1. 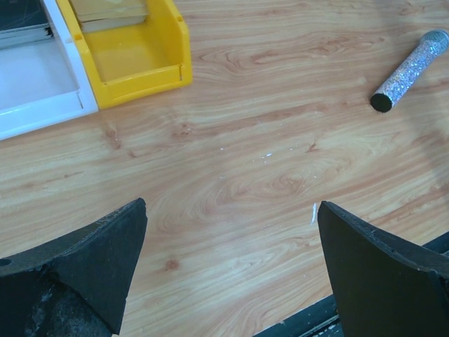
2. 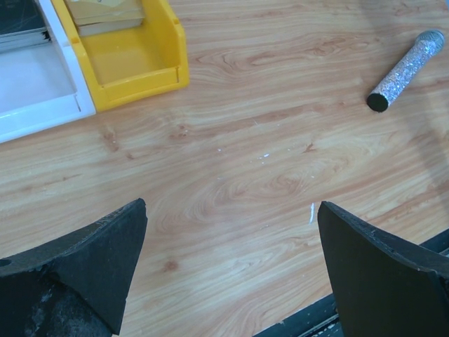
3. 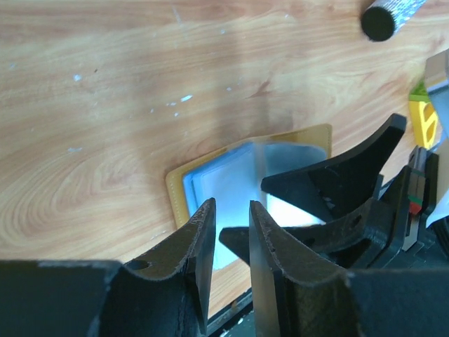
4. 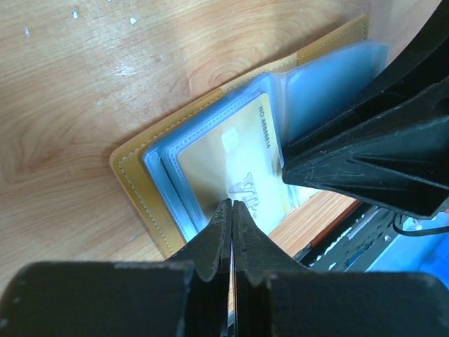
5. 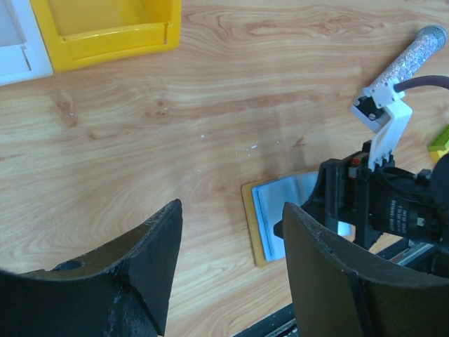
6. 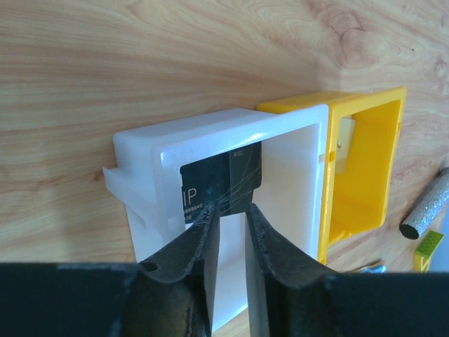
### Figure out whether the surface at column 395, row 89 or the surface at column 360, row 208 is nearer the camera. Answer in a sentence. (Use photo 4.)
Of the surface at column 360, row 208 and the surface at column 395, row 89, the camera is closer to the surface at column 395, row 89.

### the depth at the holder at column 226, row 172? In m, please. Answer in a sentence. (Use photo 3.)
Measured from the camera, the holder at column 226, row 172 is 0.237 m away.

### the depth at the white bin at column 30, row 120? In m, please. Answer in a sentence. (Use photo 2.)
The distance between the lens and the white bin at column 30, row 120 is 0.322 m.

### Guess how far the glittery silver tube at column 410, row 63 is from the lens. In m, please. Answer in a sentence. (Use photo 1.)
The distance from the camera to the glittery silver tube at column 410, row 63 is 0.523 m.

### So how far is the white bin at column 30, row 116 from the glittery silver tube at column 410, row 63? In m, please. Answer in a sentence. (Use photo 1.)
The glittery silver tube at column 410, row 63 lies at a distance from the white bin at column 30, row 116 of about 0.584 m.

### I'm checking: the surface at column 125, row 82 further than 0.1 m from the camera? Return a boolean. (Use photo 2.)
True

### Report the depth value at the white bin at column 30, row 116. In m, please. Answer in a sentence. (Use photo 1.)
Relative to the camera, the white bin at column 30, row 116 sits at a depth of 0.317 m.

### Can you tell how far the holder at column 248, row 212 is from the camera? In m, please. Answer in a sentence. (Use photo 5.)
Along the camera's viewing axis, the holder at column 248, row 212 is 0.369 m out.

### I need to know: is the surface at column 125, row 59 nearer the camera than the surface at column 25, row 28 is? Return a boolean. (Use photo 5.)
False

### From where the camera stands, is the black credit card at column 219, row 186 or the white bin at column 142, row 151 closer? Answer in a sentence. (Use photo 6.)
For the black credit card at column 219, row 186 versus the white bin at column 142, row 151, closer to the camera is the white bin.

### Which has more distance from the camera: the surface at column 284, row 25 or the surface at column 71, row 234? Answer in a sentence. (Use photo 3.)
When the surface at column 71, row 234 and the surface at column 284, row 25 are compared by camera distance, the farther is the surface at column 284, row 25.

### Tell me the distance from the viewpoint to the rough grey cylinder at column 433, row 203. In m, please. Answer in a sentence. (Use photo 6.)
The picture puts the rough grey cylinder at column 433, row 203 at a depth of 0.600 m.

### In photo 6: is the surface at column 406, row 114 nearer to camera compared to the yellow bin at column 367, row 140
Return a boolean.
False

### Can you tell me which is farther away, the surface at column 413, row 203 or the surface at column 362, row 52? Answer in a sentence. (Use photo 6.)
Out of the surface at column 413, row 203 and the surface at column 362, row 52, the one further from the camera is the surface at column 413, row 203.

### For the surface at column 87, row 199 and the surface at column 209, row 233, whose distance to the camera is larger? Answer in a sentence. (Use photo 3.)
Between the surface at column 87, row 199 and the surface at column 209, row 233, the greater distance from the camera belongs to the surface at column 87, row 199.

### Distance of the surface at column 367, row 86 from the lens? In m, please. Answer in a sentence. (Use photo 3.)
In camera coordinates, the surface at column 367, row 86 has a depth of 0.363 m.

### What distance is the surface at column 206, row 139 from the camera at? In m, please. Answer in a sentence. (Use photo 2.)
The picture puts the surface at column 206, row 139 at a depth of 0.415 m.

